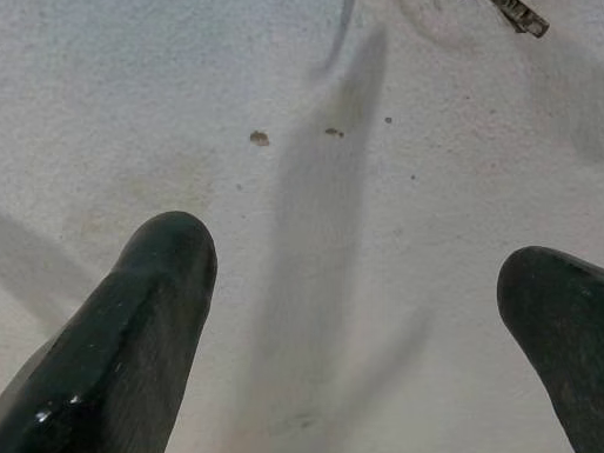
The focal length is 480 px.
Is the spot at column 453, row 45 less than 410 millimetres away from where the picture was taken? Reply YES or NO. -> YES
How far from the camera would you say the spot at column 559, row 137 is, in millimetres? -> 243 millimetres
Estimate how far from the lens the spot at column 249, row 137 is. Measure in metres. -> 0.220 metres
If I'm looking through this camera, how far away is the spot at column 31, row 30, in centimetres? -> 18.7 centimetres
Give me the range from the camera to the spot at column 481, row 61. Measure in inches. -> 8.6 inches
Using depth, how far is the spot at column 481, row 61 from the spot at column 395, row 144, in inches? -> 2.2 inches
